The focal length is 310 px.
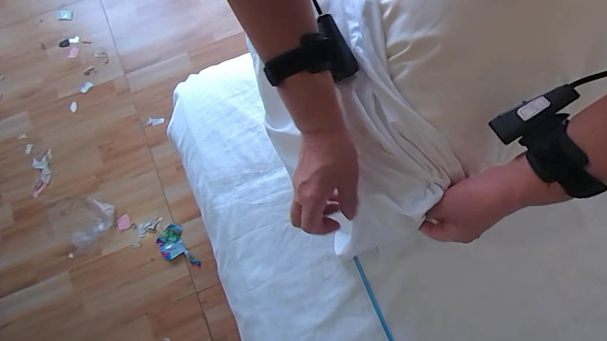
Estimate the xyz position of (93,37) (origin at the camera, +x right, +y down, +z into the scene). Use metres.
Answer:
(-0.827, -0.525, 1.226)

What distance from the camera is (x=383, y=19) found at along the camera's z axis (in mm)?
341

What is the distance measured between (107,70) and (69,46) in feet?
0.62

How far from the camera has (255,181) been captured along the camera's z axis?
50.7cm

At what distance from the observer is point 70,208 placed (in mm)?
1050

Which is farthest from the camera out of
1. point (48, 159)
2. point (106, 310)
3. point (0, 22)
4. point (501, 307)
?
point (0, 22)

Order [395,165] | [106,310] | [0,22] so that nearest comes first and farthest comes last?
1. [395,165]
2. [106,310]
3. [0,22]

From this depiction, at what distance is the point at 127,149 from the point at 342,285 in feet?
3.17

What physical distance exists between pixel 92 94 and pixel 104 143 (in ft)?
0.69

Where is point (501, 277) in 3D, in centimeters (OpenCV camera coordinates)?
(30.9, 16.6, 47.9)

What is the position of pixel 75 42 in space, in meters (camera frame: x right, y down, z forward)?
(-0.891, -0.501, 1.215)

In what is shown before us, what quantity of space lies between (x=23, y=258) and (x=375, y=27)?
1289 millimetres

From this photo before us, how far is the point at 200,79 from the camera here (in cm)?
59.9

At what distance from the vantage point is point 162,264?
1016 millimetres

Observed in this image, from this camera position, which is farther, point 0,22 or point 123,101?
point 0,22

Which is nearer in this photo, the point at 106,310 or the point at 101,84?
the point at 106,310

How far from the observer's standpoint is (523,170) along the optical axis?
0.942 feet

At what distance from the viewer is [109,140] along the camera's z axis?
1115 millimetres

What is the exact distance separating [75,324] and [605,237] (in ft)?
4.40

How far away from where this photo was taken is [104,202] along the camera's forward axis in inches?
41.37

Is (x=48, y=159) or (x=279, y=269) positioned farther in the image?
(x=48, y=159)

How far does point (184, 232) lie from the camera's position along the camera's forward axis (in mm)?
1029

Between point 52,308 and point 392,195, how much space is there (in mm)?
1153
